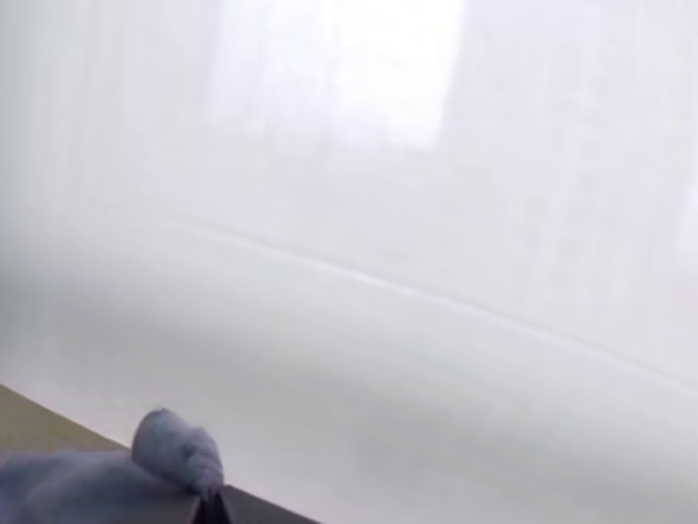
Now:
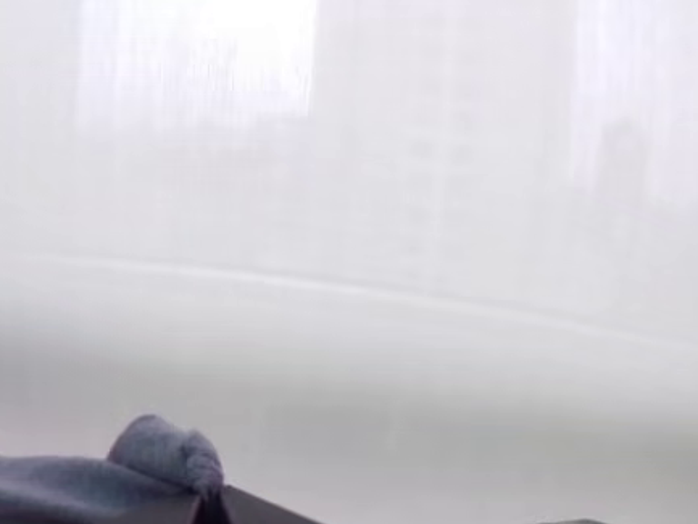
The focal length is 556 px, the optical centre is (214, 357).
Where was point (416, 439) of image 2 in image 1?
[621, 521]
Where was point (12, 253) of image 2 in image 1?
[227, 233]
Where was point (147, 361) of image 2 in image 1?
[366, 388]
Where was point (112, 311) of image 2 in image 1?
[339, 324]
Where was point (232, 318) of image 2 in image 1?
[477, 358]
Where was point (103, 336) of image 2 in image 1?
[321, 350]
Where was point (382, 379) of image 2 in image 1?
[609, 453]
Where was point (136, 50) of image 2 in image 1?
[422, 34]
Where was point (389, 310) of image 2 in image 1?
[635, 380]
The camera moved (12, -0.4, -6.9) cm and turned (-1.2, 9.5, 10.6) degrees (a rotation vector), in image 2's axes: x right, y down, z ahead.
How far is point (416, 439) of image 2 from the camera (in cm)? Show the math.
Same point in image 1: (621, 521)
Lens distortion: too large to triangulate
Depth: about 51.0 cm
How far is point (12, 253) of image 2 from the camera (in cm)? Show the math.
Same point in image 1: (227, 233)
Lens distortion: too large to triangulate
Depth: about 53.4 cm
